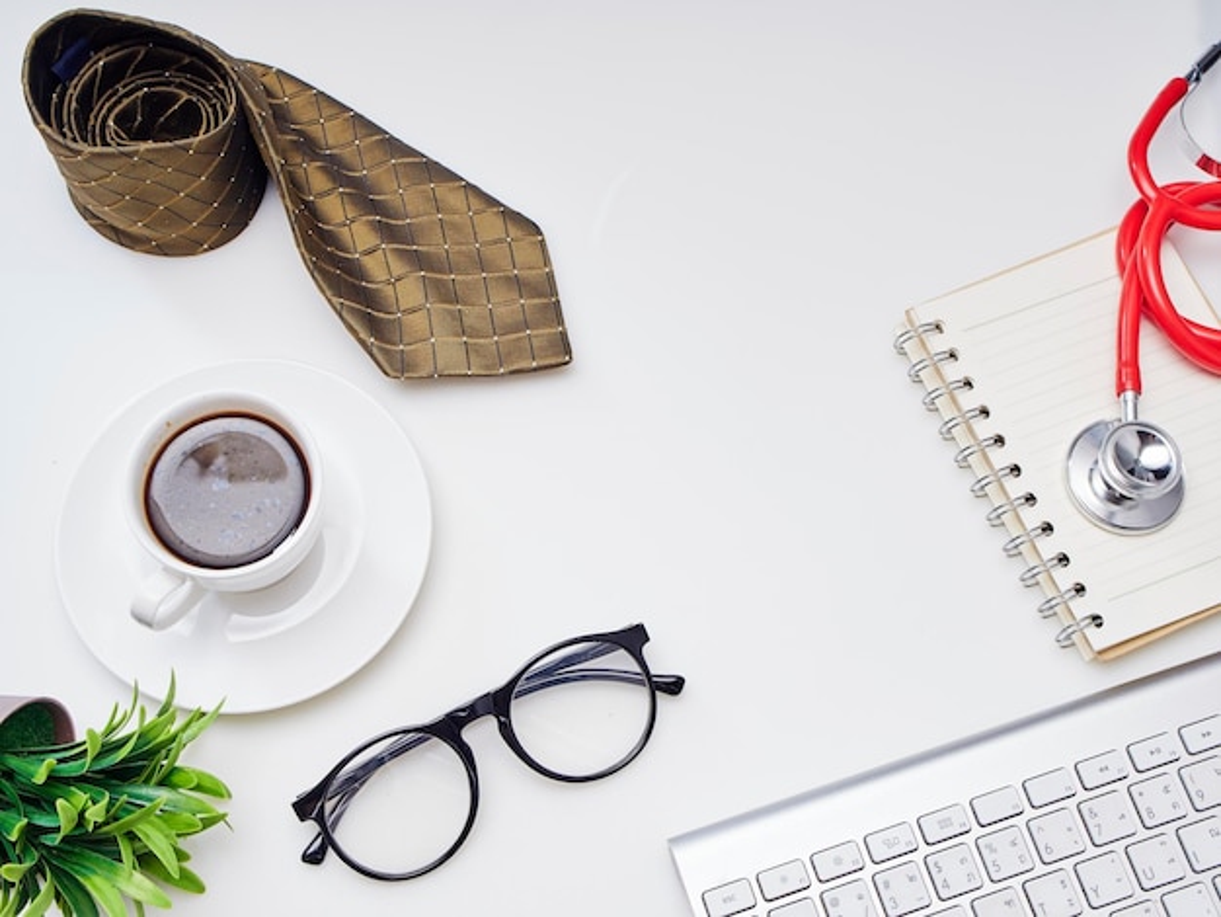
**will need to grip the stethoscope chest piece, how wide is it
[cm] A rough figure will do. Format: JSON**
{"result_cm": 4}

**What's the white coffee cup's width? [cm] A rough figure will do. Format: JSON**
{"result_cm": 7}

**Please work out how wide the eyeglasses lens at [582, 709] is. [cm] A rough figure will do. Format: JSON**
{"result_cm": 5}

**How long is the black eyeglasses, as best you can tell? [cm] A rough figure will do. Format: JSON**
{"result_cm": 14}

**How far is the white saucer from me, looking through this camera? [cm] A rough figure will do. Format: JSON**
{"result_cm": 66}

